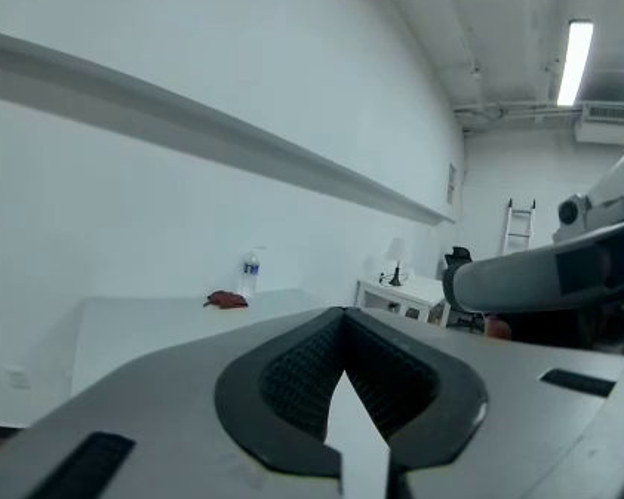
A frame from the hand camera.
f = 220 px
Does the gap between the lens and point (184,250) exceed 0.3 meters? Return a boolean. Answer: True
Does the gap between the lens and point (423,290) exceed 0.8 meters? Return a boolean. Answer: True
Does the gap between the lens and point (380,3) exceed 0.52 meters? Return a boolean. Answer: True
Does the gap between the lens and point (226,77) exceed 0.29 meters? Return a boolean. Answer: True
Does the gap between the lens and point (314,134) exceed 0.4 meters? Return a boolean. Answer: True
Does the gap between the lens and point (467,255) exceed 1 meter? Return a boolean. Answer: True
